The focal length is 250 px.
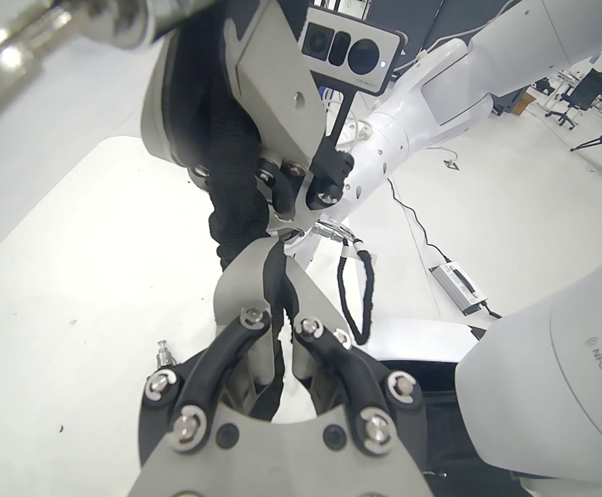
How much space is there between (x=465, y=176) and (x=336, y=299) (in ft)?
7.962

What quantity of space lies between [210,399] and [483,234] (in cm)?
213.7

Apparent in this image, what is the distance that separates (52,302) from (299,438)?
0.429 metres

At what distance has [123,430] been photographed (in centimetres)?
24.3

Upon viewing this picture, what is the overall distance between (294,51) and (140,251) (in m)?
0.423

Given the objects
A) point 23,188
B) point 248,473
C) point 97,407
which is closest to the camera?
point 248,473

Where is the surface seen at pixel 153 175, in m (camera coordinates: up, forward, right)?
(0.156, 0.518, -0.315)

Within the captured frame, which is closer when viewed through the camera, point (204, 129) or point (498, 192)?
point (204, 129)

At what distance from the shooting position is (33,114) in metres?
1.526

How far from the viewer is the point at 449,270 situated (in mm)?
1356

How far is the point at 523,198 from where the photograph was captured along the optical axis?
7.421ft

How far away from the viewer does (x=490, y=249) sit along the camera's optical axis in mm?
1682

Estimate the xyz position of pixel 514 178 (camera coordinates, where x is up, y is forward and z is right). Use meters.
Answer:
(0.686, 2.494, 2.075)

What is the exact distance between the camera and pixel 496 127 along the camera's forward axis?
345.5 cm

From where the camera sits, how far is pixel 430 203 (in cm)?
186.5

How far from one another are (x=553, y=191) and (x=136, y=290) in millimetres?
3583

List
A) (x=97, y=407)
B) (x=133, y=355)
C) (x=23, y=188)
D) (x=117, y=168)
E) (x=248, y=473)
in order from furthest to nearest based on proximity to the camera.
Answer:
(x=23, y=188) → (x=117, y=168) → (x=133, y=355) → (x=97, y=407) → (x=248, y=473)

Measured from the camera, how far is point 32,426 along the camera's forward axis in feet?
0.722

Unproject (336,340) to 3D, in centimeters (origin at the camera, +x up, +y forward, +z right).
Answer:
(-3.1, 8.5, 1.2)

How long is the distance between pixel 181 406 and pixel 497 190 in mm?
2858

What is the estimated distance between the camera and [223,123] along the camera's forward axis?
0.068 meters

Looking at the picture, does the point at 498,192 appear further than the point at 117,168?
Yes

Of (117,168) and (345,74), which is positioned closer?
(345,74)
